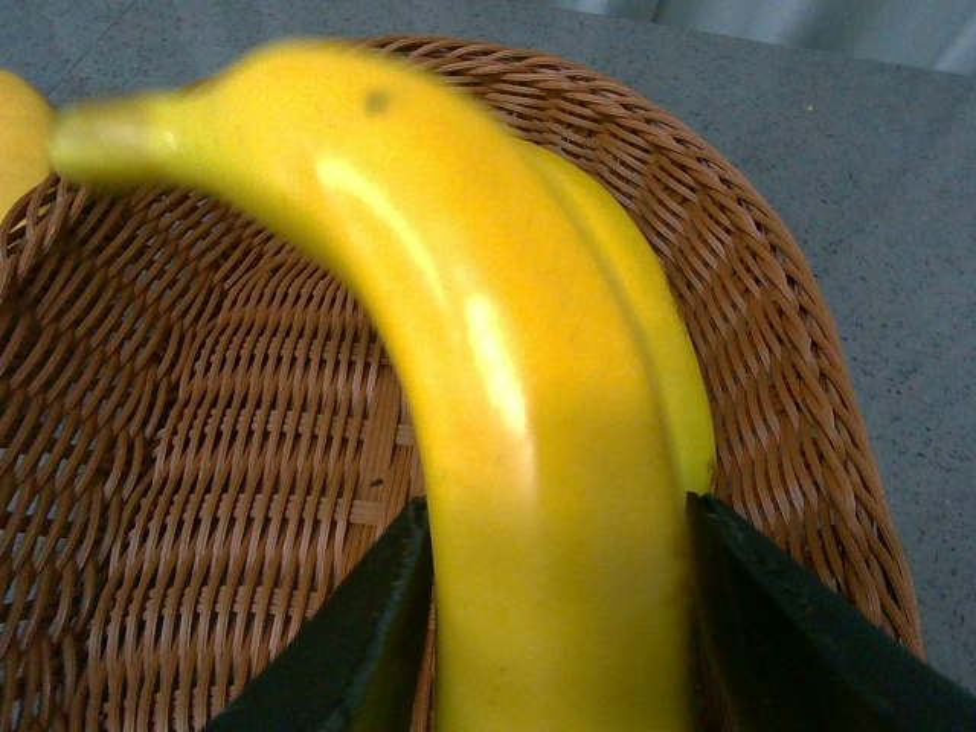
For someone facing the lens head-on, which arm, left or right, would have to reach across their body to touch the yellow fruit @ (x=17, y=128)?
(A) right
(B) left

(B)

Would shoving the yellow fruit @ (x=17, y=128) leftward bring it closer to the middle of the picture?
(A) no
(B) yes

(A)

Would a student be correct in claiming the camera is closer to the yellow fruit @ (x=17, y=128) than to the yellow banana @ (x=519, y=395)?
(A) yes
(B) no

(B)

